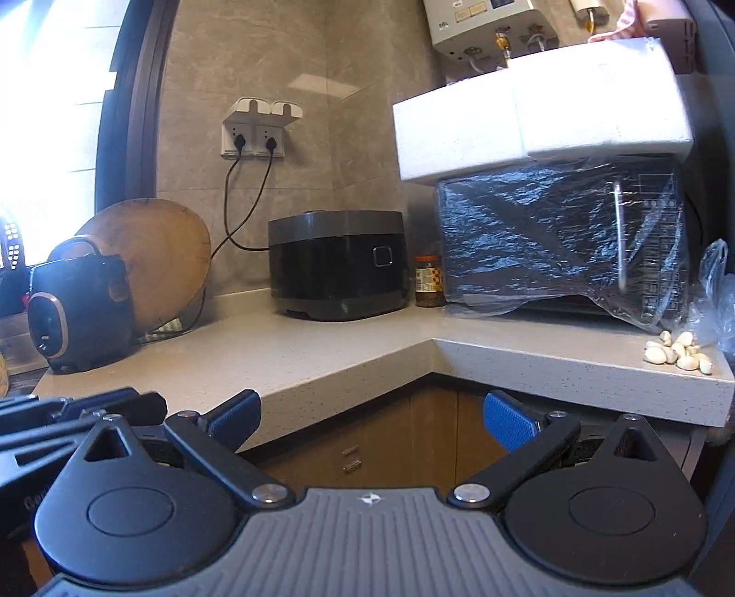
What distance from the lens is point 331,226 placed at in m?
0.648

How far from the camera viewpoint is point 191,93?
70.8 centimetres

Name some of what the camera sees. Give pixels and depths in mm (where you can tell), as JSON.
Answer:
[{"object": "crumpled clear plastic bag", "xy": [717, 303]}, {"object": "speckled beige stone desk", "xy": [321, 358], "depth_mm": 453}]

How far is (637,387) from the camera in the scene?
0.945 ft

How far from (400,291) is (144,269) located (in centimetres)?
57.7

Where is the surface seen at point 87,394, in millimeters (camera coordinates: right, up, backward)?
(-374, -108, -326)

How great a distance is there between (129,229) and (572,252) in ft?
2.895

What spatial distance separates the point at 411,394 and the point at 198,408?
302 millimetres

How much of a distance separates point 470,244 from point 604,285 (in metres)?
0.255

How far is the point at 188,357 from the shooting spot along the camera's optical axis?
1.612 ft

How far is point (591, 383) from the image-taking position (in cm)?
33.0

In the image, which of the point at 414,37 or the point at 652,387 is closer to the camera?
the point at 652,387

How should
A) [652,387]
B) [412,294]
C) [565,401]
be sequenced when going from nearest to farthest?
[652,387], [565,401], [412,294]

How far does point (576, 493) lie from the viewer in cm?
4.8

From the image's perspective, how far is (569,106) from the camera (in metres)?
0.368

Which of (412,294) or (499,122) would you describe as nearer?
(499,122)

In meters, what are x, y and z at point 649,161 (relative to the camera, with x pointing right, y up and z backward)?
(0.387, 0.211, -0.325)

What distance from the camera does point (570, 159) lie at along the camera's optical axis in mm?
407
